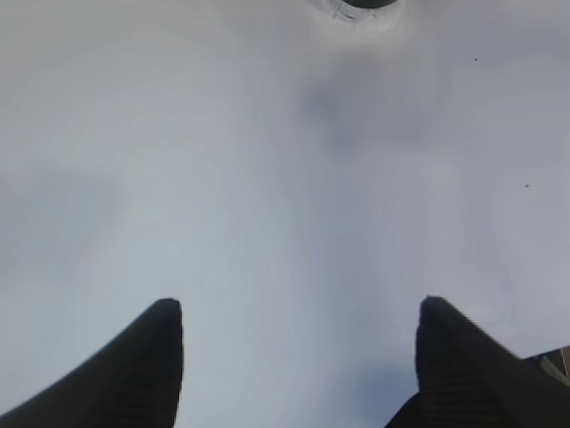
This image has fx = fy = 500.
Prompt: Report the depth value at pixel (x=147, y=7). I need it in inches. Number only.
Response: 13.9

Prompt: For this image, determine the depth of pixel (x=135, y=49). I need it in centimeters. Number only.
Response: 35.0

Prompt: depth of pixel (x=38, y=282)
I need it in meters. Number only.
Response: 0.336

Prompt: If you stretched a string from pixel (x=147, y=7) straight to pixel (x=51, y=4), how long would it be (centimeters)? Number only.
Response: 6.5

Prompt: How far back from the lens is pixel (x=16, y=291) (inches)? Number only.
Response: 13.2

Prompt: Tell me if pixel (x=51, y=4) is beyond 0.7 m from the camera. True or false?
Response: false

